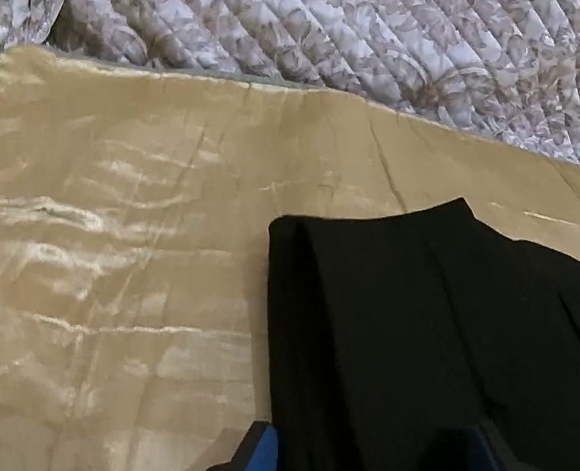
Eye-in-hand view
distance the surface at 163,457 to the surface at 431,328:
110 mm
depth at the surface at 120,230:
204 mm
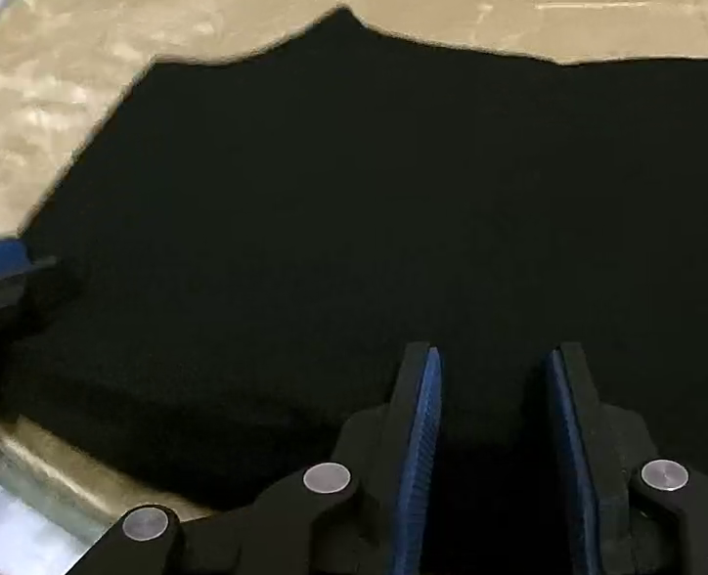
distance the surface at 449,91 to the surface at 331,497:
169 mm
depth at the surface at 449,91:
210 mm
